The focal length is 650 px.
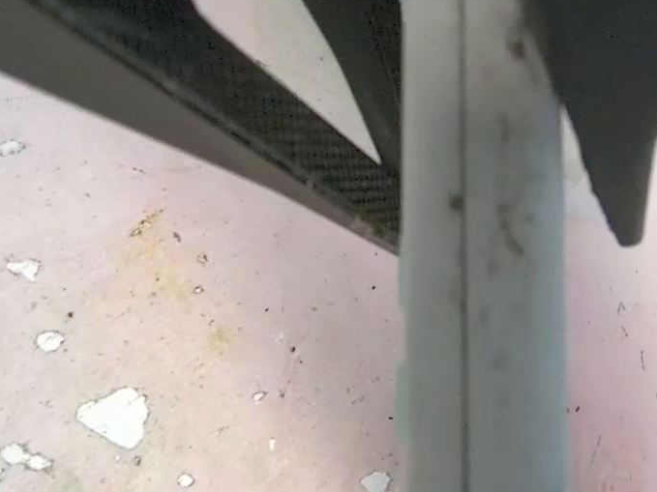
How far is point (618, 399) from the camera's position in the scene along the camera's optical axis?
1.066 ft

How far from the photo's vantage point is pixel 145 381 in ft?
0.81

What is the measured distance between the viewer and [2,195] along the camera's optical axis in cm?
24.1

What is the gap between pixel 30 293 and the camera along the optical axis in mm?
240

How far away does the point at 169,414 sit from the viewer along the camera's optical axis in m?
0.25

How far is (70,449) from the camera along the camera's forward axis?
238 mm

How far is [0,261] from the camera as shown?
238mm

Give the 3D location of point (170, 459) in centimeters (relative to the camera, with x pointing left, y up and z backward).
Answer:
(5.2, -7.1, -24.8)

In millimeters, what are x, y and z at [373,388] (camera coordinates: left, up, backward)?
(-21, -56, -276)

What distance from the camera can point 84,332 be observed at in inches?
9.58

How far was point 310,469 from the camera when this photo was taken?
0.26 metres

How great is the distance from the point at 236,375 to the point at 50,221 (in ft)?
0.26

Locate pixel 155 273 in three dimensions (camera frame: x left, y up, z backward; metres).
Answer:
(0.058, -0.010, -0.253)
